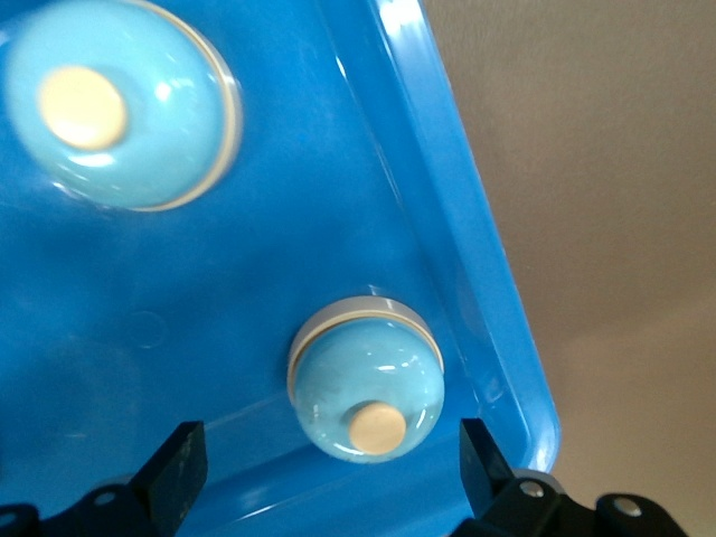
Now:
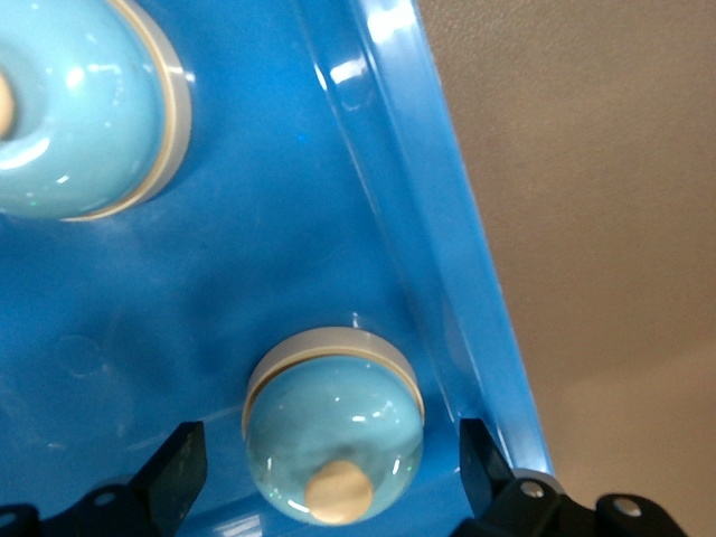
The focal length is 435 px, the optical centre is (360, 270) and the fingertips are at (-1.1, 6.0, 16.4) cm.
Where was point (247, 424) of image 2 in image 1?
[294, 380]
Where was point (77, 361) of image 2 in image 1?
[145, 334]
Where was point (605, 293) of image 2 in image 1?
[595, 259]
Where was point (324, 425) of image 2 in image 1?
[360, 373]
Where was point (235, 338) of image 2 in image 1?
[278, 310]
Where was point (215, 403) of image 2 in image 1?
[262, 367]
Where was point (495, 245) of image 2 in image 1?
[498, 220]
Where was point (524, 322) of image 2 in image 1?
[526, 287]
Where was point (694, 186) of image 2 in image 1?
[665, 163]
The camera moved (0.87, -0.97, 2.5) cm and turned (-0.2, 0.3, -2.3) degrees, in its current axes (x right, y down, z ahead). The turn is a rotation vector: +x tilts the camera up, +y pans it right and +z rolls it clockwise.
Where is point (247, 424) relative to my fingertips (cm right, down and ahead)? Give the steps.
Match in image 1: (294, 380)
Lens distortion: small
With the camera's turn undone = (294, 380) rotated by (0.2, -0.3, 2.3) degrees = (287, 376)
Disparity in y = 376 − 424 = -48 px
Pixels from centre = 376 − 270 = 106 px
Depth = (focal length × move down − pixels from centre × move ahead) ÷ disparity = (435 × (-0.97) − 106 × 2.5) ÷ (-48) = (-421.95 − 265) ÷ (-48) = -686.95 ÷ (-48) = 14.3 cm
Right of the camera = (x − centre x) × depth ÷ focal length = (247 − 360) × 14.3 ÷ 435 = -3.7 cm
Down from the camera = (y − centre y) × depth ÷ focal length = (424 − 270) × 14.3 ÷ 435 = 5.1 cm
Offset = (right, down, depth) − fingertips = (-3.7, 5.1, 14.3) − (-1.1, 6.0, 16.4) = (-2.6, -0.9, -2.1) cm
If I closed now, would that point be between the fingertips? maybe
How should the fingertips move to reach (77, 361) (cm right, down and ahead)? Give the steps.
Match in image 1: (145, 334)
Lens distortion: small
With the camera's turn undone = (145, 334) rotated by (0.2, -0.3, 2.3) degrees = (140, 324)
Disparity in x = 140 − 77 = 63 px
Pixels from centre = 140 − 360 = -220 px
Depth = (focal length × move right − pixels from centre × move ahead) ÷ disparity = (435 × 0.87 − (-220) × 2.5) ÷ 63 = (378.45 − (-550)) ÷ 63 = 928.45 ÷ 63 = 14.7 cm
Right of the camera = (x − centre x) × depth ÷ focal length = (77 − 360) × 14.7 ÷ 435 = -9.6 cm
Down from the camera = (y − centre y) × depth ÷ focal length = (361 − 270) × 14.7 ÷ 435 = 3.1 cm
Offset = (right, down, depth) − fingertips = (-9.6, 3.1, 14.7) − (-1.1, 6.0, 16.4) = (-8.5, -2.9, -1.7) cm
If I closed now, would that point be between the fingertips? no
